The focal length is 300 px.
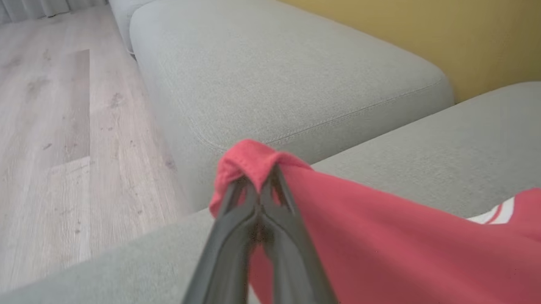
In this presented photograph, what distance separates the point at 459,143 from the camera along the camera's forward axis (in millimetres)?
381

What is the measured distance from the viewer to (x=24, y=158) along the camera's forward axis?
3.220 ft

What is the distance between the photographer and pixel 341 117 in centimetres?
51.7

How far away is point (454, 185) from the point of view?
0.32 meters

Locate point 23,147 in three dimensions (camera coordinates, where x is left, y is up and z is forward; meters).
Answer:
(0.905, 0.017, 1.031)

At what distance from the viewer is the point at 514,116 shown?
42.8 centimetres

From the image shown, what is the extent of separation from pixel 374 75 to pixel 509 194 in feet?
1.12

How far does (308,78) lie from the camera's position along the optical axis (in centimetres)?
56.7

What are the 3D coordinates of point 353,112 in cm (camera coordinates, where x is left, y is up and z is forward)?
(-14.4, 6.9, 52.5)

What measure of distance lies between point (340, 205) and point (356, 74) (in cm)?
51.7

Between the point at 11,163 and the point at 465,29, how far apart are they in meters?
1.37

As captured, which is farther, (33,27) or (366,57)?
(33,27)

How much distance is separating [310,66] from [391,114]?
0.594 ft

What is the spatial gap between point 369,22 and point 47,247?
3.401ft

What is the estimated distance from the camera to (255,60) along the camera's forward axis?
63.0 cm

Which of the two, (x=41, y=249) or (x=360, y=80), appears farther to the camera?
(x=41, y=249)

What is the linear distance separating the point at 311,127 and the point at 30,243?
774 millimetres

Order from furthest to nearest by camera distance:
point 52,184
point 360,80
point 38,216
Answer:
point 52,184 > point 38,216 > point 360,80

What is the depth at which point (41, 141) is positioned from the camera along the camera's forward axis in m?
1.06

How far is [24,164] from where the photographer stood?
956mm

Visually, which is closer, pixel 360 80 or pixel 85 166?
pixel 360 80

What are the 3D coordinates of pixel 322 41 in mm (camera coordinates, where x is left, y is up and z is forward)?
(-122, 259, 699)

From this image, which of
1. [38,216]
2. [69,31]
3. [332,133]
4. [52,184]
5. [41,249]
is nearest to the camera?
[332,133]
